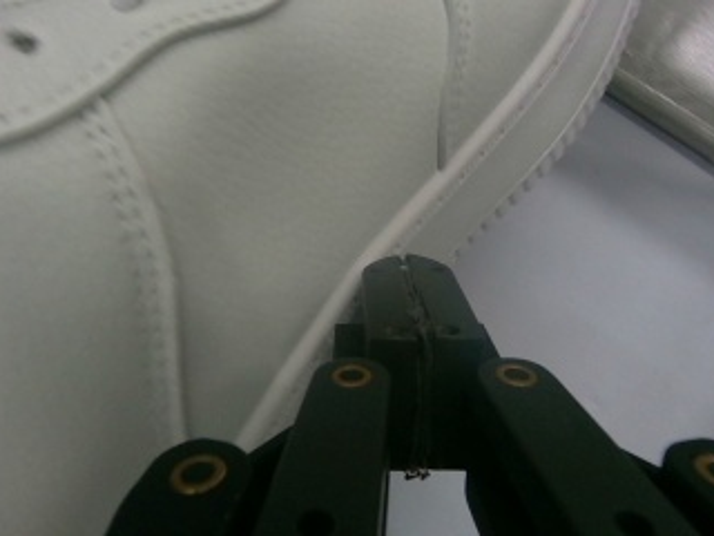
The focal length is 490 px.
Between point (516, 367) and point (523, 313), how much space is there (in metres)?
0.110

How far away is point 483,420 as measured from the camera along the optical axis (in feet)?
0.223

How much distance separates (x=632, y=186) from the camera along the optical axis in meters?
0.195

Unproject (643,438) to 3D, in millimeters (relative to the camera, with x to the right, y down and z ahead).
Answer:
(96, 57, 161)

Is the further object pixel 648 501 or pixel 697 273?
pixel 697 273

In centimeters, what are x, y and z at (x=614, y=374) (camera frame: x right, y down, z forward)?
(9.0, 3.7, 16.9)

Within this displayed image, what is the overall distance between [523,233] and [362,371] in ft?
0.442

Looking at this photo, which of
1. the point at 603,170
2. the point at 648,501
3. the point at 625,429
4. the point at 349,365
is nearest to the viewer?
the point at 648,501

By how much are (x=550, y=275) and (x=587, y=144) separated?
63 millimetres

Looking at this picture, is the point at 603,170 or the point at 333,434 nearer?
the point at 333,434

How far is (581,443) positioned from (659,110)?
195mm

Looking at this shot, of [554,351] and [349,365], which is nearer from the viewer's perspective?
[349,365]

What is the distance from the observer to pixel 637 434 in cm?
16.2

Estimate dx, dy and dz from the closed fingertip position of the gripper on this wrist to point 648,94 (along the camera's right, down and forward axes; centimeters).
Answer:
(11.2, -7.9, 8.9)

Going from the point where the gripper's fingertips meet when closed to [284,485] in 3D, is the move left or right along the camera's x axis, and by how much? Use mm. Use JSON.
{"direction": "left", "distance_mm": 17}

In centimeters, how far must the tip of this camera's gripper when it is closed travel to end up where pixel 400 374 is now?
3.5

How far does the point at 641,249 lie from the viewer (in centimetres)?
18.5

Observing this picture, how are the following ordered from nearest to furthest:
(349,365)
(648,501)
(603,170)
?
1. (648,501)
2. (349,365)
3. (603,170)

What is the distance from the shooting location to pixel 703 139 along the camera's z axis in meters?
0.194

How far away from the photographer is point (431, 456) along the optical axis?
0.078 meters

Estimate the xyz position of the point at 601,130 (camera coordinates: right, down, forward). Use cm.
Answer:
(10.4, -5.8, 20.4)

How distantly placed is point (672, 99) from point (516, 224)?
8.8 cm

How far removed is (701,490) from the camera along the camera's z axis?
0.052 m

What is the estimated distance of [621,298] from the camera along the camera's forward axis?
17.8 cm

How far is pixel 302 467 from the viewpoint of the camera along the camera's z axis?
0.055 meters

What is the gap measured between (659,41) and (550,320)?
5.81 inches

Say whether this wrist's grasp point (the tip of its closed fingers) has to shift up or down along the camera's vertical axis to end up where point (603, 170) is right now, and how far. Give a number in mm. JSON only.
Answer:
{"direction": "up", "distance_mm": 46}
